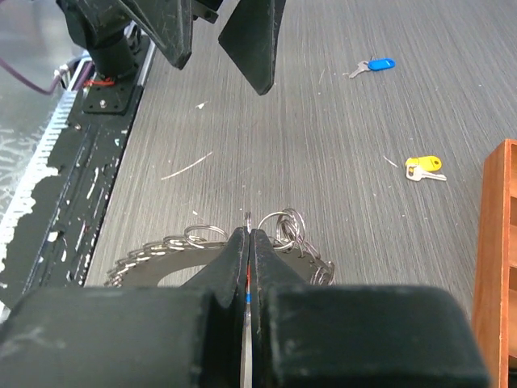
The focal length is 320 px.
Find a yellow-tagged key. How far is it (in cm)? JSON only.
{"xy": [431, 163], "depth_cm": 42.8}
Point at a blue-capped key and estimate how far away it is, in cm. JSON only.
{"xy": [376, 65], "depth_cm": 53.5}
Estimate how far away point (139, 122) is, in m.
0.485
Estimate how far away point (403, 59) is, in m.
0.547
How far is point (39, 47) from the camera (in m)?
0.590
